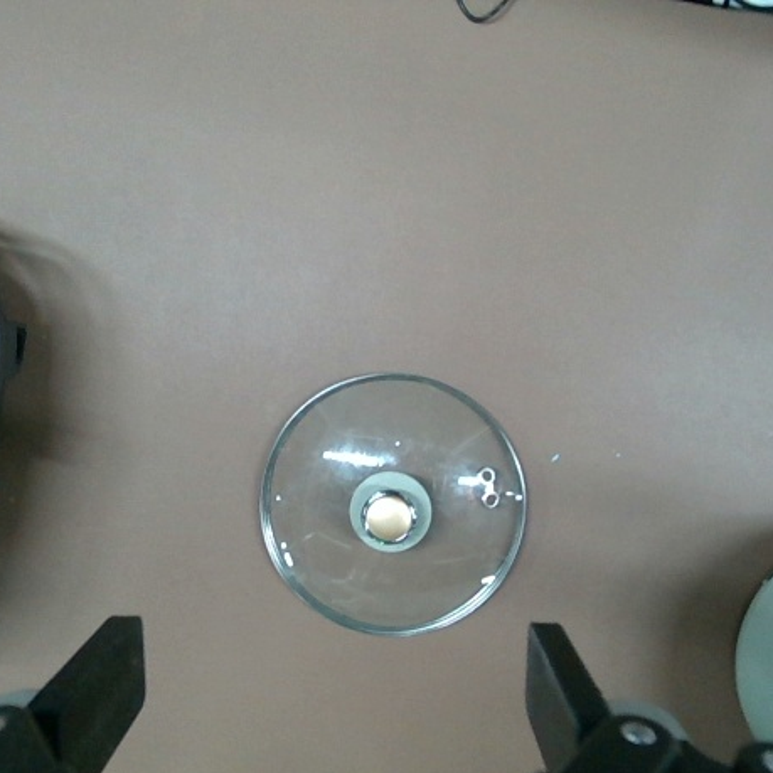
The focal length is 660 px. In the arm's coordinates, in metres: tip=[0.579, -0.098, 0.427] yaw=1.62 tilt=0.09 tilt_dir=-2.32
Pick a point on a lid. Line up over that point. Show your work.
Lid: at (393, 497)
Going straight down, the gripper lands at: (397, 468)
Gap right in the picture: about -0.002 m
Gap up in the picture: about -0.018 m
Picture right, in the arm's axes = (cos(yaw), sin(yaw)) = (cos(1.62), sin(1.62)) = (-0.049, 0.999)
Picture up, in the arm's axes = (-sin(yaw), cos(yaw)) = (-0.999, -0.049)
Move = gap right * picture right + gap up * picture up = -0.002 * (-0.049, 0.999) + (-0.018) * (-0.999, -0.049) = (0.018, -0.001) m
Goal = tip + move = (0.579, -0.098) + (0.018, -0.001) = (0.597, -0.099) m
Distance to move = sqrt(0.018^2 + (-0.001)^2) = 0.018 m
Lined up before the move (within 0.02 m)? 0.018 < 0.02, so yes
